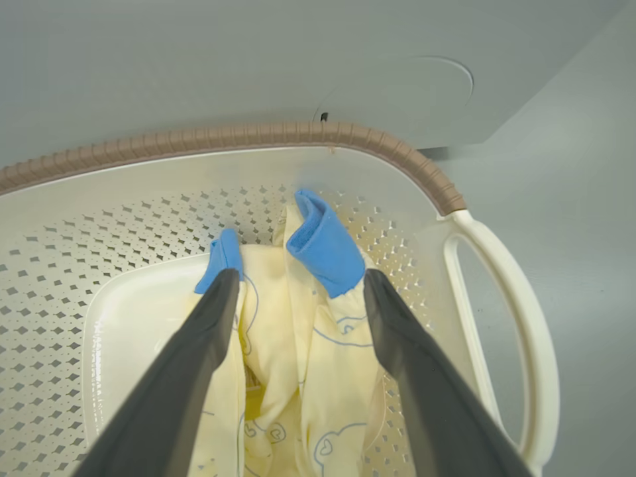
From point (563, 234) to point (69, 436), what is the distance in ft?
1.608

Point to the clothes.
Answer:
(303, 358)

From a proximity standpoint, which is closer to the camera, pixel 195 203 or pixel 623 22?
pixel 195 203

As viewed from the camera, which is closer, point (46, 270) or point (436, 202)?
point (436, 202)

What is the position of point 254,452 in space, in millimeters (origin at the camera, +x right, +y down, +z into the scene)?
(-42, 142, 215)

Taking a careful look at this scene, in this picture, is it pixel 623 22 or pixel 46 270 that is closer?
pixel 46 270

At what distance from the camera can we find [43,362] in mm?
232

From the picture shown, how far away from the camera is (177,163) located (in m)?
0.162

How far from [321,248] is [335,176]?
0.040m

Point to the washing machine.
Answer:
(144, 59)

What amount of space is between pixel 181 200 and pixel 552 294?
35.6cm

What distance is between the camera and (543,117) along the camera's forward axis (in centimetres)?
38.6

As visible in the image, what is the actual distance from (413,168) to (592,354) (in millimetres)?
317

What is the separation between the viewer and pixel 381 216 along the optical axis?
0.618ft

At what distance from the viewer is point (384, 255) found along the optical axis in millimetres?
204

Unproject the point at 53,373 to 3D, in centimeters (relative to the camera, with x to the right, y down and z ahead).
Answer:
(-20.4, 10.5, 23.8)

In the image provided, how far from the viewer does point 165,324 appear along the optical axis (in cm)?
27.4

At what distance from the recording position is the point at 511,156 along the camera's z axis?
36.6 cm

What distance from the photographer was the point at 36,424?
0.717 feet

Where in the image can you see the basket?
(177,142)
